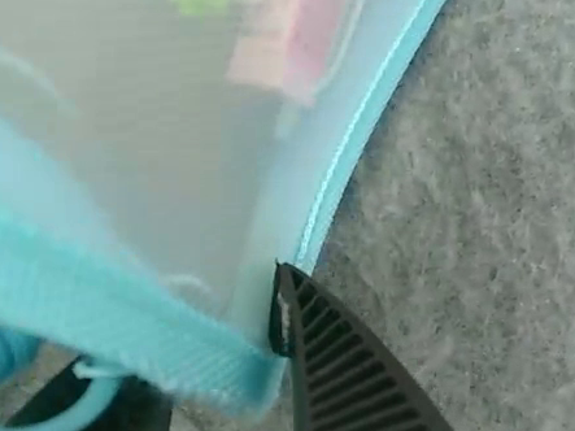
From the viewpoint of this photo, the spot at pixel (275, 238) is 16.1 cm away.
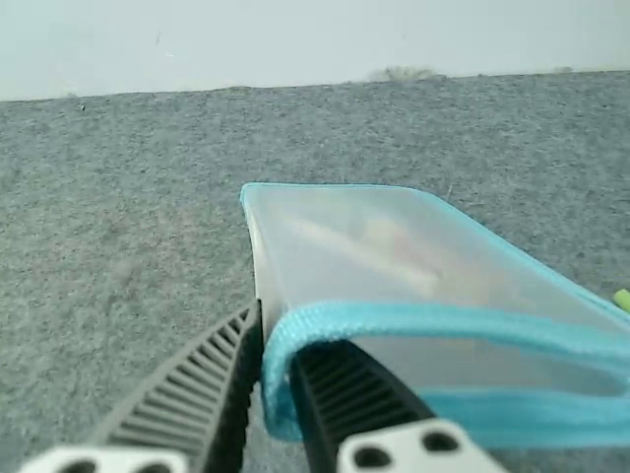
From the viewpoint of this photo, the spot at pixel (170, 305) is 27.4 cm away.
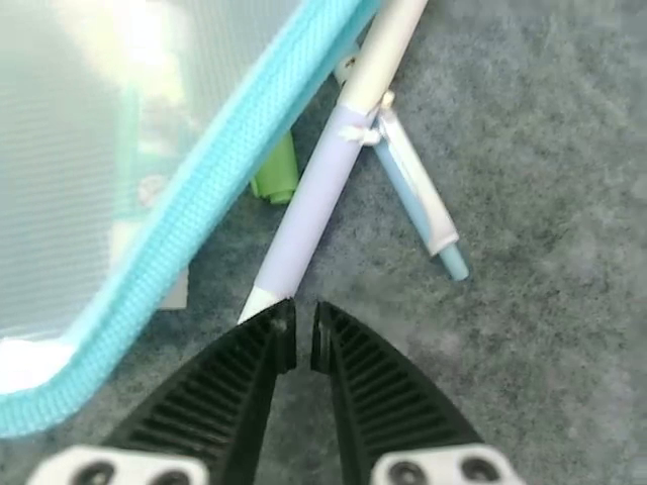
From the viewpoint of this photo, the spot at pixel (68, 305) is 12.8 cm away.
